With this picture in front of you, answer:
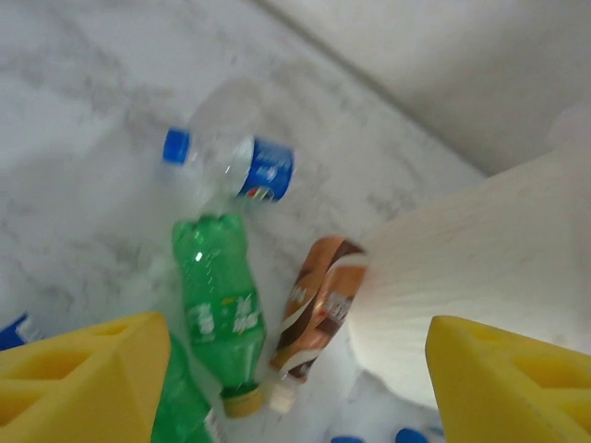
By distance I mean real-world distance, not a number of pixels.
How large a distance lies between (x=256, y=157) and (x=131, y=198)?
0.114 metres

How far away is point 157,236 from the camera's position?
0.315m

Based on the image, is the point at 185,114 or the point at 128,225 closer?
the point at 128,225

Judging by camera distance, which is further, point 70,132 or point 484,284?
point 70,132

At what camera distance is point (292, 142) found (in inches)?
16.64

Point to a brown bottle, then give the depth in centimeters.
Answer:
(323, 309), 32.3 centimeters

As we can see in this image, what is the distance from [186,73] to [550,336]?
37.9cm

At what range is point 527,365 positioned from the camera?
0.070 metres

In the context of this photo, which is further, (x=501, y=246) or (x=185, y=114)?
(x=185, y=114)

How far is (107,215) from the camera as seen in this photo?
0.298 metres

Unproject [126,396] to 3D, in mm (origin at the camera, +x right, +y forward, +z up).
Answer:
(-35, 75, -37)

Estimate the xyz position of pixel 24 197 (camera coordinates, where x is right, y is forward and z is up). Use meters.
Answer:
(-0.204, 0.270, 0.017)

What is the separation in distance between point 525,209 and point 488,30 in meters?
0.308

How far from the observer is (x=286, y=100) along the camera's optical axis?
1.423 feet

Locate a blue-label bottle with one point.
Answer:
(240, 161)

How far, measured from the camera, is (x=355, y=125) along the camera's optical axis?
1.602ft

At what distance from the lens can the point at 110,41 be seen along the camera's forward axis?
0.335m

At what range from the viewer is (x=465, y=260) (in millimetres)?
274

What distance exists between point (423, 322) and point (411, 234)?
85 mm
